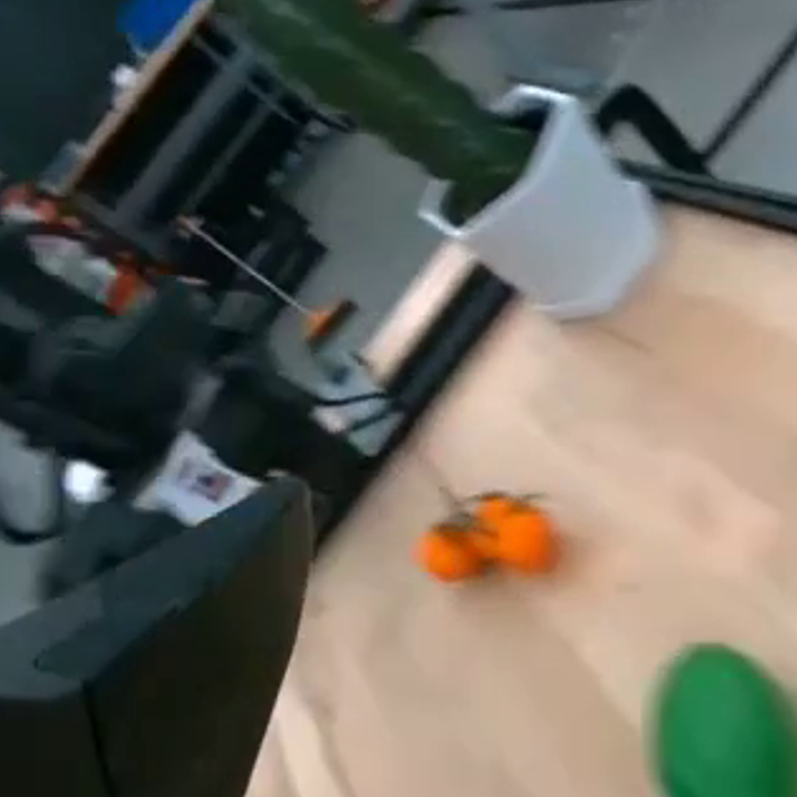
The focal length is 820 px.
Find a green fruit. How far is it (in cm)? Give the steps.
Location: (727, 752)
Edges: (651, 731), (795, 731)
Apparent size = 795 - 651 = 144 px
True size ≈ 6.2 cm
Distance = focal length · true size / apparent size = 820 · 6.2 / 144 = 35.3 cm
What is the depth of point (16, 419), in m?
0.365
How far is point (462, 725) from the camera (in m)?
0.527
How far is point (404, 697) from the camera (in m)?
0.579
